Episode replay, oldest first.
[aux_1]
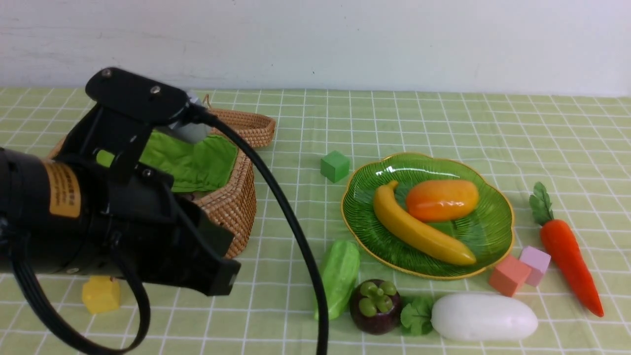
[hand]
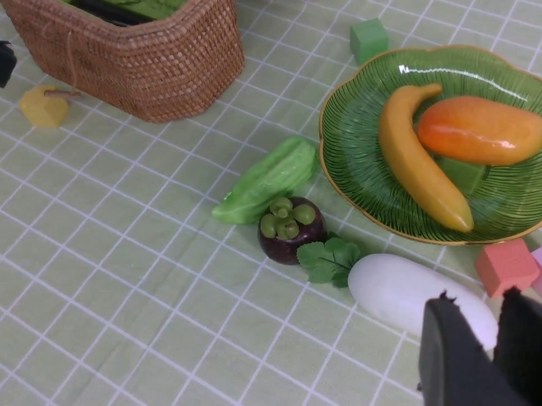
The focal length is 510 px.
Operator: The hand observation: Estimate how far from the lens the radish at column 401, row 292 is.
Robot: It's about 41.6 centimetres away.
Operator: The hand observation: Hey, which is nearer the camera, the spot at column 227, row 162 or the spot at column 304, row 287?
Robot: It's the spot at column 304, row 287.
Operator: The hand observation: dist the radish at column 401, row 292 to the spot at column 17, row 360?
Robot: My estimate is 34.7 centimetres.
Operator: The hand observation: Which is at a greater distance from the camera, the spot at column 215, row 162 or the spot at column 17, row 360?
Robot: The spot at column 215, row 162, it's more distant.
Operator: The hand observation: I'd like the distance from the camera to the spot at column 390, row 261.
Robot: Maybe 43.3 centimetres.
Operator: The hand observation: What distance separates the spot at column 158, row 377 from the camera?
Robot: The spot at column 158, row 377 sits about 44.6 centimetres away.
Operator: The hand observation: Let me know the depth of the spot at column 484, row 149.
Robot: 47.2 centimetres, roughly.
